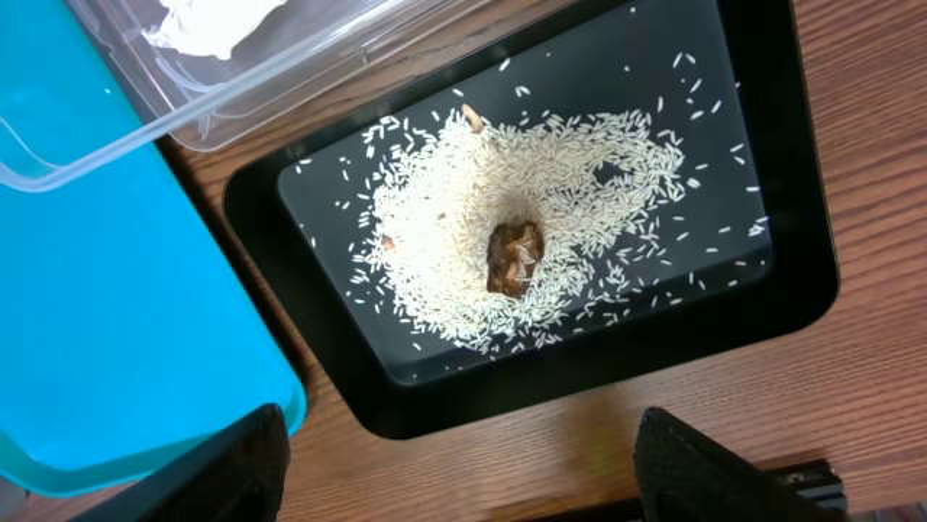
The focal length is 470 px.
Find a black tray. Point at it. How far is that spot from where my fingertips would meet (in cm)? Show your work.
Where the fingertips would meet: pixel (458, 431), depth ≈ 9.5 cm
Black tray: pixel (416, 392), depth ≈ 32.2 cm
Forward = object depth − fingertip depth = 32.2 − 9.5 = 22.7 cm
Right of the fingertips ≈ -2.9 cm
Down from the fingertips ≈ 5.6 cm
Distance = √(forward² + right² + down²) = √(22.7² + (-2.9)² + 5.6²) = 23.6 cm
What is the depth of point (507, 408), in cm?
28.6
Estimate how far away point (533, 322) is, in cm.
29.3
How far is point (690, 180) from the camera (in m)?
0.249
